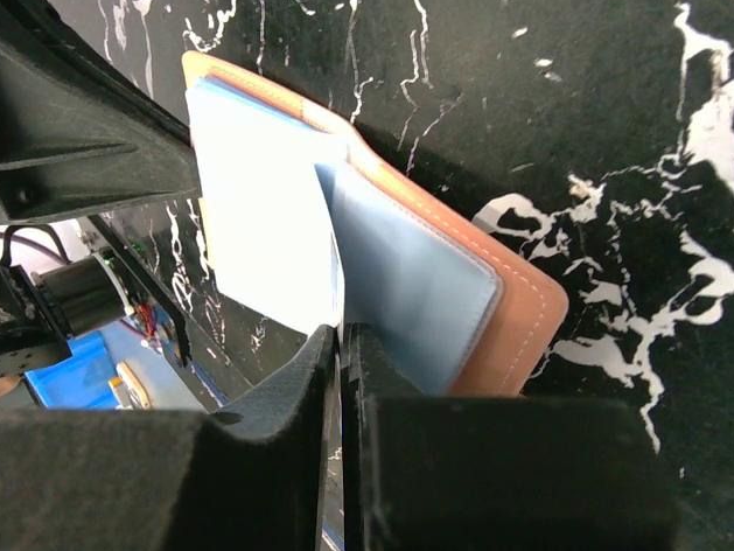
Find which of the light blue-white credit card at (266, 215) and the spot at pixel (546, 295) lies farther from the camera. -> The light blue-white credit card at (266, 215) is deeper.
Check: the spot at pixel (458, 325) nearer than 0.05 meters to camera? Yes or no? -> No
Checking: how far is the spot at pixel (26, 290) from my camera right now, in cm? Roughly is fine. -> Approximately 36 centimeters.
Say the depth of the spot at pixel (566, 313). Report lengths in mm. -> It's roughly 104 millimeters from the lens.
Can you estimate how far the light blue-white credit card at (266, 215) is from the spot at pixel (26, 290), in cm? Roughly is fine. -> Straight line: 30 centimeters.
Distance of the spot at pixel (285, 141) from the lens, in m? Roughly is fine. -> It's about 0.15 meters away.
